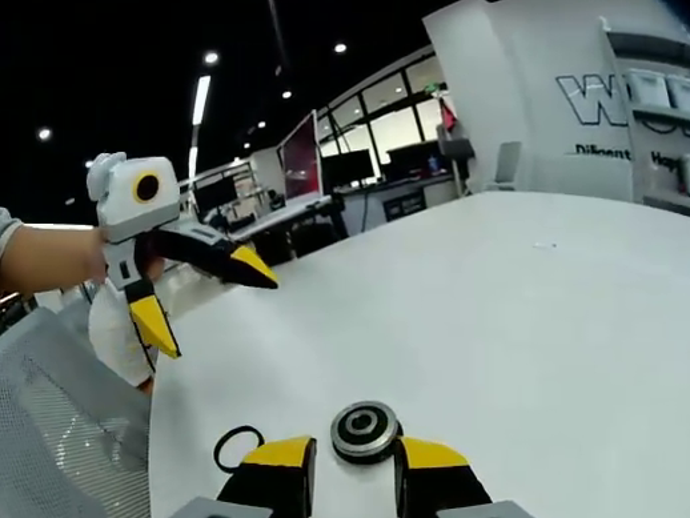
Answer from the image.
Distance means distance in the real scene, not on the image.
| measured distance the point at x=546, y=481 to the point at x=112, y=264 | 0.326 m |
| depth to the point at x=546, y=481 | 0.084 m |
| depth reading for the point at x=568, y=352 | 0.167 m |
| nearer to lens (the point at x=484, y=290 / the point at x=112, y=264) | the point at x=112, y=264 |
